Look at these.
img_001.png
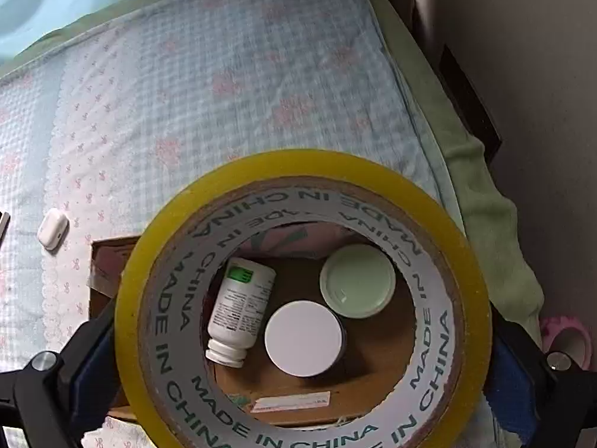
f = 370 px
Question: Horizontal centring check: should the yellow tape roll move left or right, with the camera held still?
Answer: Left

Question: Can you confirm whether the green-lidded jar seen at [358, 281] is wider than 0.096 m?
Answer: No

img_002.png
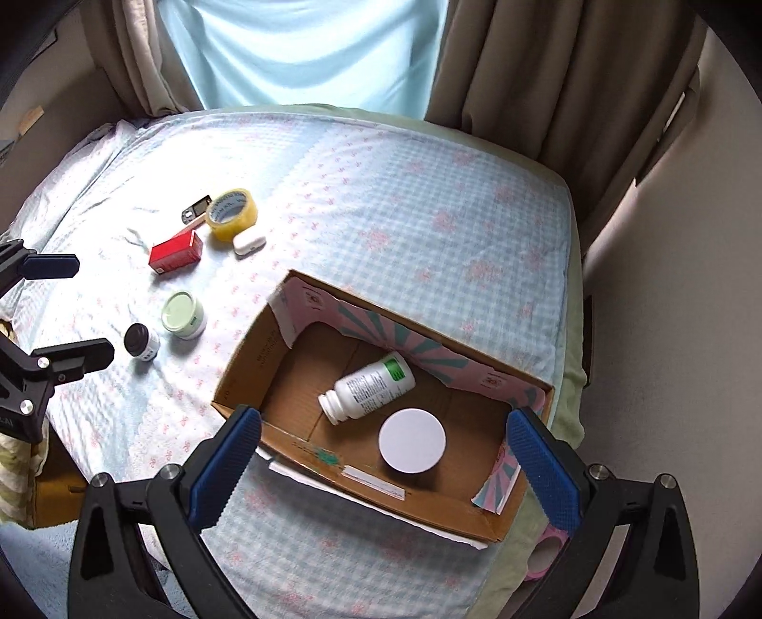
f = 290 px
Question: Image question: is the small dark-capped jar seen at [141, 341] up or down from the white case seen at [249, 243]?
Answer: Down

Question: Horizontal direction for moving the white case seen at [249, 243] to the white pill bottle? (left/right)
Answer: Right

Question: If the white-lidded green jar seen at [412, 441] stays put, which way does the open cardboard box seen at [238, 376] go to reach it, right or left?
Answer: Right

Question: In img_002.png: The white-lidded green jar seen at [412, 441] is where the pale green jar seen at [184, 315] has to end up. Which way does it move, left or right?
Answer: Right

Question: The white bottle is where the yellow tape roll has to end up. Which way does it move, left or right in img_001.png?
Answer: Left

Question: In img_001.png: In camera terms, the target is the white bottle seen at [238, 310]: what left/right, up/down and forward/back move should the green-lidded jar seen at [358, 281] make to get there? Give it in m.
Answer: Left 0.110 m, down 0.030 m, forward 0.004 m

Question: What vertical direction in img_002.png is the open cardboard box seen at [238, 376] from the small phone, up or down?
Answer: Down

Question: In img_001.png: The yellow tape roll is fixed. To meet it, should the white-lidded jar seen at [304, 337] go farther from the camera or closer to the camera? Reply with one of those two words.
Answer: Closer

